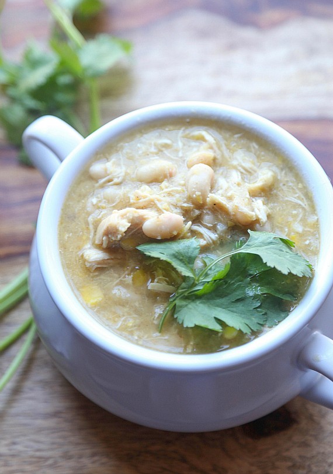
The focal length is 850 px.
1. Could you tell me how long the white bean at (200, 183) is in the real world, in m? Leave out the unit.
0.016
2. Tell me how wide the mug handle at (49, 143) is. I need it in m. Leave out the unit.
0.024
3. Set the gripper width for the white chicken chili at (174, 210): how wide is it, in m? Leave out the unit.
0.096
